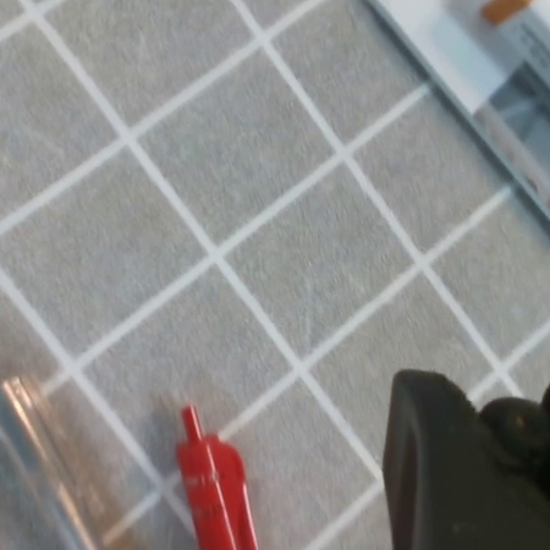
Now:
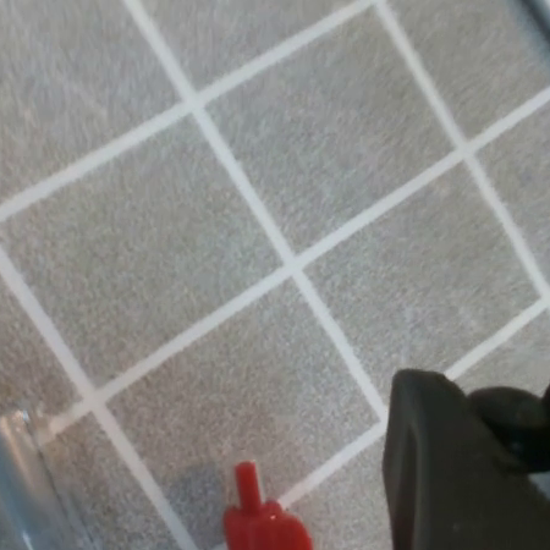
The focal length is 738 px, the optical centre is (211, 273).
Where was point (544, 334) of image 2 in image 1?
[420, 292]
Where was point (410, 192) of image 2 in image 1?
[303, 190]
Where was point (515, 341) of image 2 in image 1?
[395, 296]
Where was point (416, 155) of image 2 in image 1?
[306, 161]
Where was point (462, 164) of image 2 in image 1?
[342, 164]
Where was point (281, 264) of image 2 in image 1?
[206, 255]
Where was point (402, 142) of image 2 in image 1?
[294, 152]
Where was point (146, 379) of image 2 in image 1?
[110, 350]
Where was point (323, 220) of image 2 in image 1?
[237, 218]
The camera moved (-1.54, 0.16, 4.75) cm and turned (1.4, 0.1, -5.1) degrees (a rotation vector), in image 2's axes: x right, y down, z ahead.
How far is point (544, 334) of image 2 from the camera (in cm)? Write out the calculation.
In image 1: (420, 292)
Lens distortion: small
Without the rotation = (420, 292) rotated by (-1.4, -0.1, 5.1) degrees = (416, 328)
Parallax in x = 416 - 544 = -128 px
Pixels from centre = 416 - 211 = 205 px
Depth = (focal length × move right - pixels from centre × move ahead) / parallax = (738 × (-1.54) - 205 × 4.75) / (-128) = (-1136.52 - 973.75) / (-128) = -2110.27 / (-128) = 16.5 cm
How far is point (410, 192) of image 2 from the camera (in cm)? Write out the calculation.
In image 1: (303, 190)
Lens distortion: small
Without the rotation = (303, 190) rotated by (-1.4, -0.1, 5.1) degrees = (308, 217)
Parallax in x = 308 - 410 = -102 px
Pixels from centre = 308 - 211 = 97 px
Depth = (focal length × move right - pixels from centre × move ahead) / parallax = (738 × (-1.54) - 97 × 4.75) / (-102) = (-1136.52 - 460.75) / (-102) = -1597.27 / (-102) = 15.7 cm
